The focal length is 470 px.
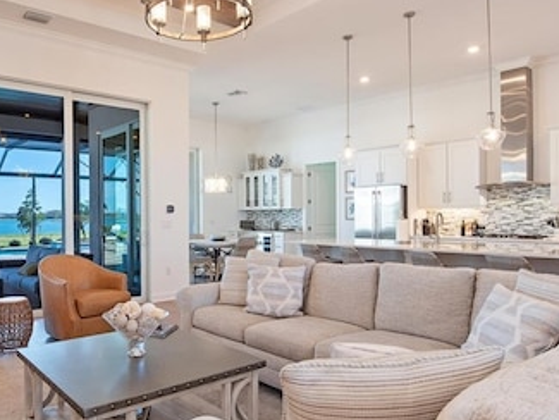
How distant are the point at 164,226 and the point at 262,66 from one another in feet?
8.52

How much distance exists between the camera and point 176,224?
617 centimetres

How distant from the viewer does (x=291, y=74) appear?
7.10 m

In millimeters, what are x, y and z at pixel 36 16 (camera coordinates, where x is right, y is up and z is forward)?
(-2483, 1979, 4460)

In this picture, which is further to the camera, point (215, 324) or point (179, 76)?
point (179, 76)

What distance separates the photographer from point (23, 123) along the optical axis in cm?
490

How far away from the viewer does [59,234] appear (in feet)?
16.8

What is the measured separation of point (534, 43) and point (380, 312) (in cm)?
486

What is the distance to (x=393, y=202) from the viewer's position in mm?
7818

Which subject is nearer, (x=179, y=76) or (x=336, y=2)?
(x=336, y=2)

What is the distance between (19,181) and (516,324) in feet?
15.4

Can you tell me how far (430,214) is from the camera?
7.93m

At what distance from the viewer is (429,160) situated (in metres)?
7.79

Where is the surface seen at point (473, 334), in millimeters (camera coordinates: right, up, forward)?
(916, -615, 2527)

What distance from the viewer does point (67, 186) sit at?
5.13m

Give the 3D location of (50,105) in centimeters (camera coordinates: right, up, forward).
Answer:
(-266, 121, 507)

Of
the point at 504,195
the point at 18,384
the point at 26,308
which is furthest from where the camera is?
the point at 504,195

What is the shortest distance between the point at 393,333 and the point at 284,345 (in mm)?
666

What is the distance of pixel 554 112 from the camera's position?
7.06 m

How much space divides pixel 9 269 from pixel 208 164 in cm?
524

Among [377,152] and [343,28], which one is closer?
[343,28]

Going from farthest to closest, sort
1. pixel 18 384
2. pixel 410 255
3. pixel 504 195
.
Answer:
pixel 504 195 → pixel 410 255 → pixel 18 384

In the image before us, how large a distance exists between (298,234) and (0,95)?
6.17 m
